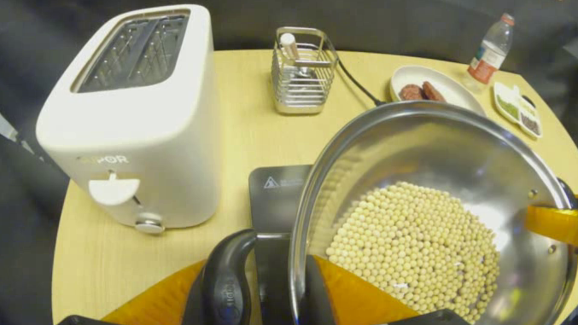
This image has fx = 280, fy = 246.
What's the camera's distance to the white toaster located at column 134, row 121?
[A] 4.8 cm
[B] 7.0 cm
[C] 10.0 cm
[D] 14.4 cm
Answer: D
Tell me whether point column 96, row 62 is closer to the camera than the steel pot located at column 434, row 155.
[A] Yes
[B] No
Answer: A
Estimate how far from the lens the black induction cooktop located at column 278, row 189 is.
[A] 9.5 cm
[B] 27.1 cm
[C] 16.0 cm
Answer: B
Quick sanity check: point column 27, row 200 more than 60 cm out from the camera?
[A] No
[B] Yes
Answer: A
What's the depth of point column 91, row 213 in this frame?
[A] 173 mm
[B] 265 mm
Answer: B
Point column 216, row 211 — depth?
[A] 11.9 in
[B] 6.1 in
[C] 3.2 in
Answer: A
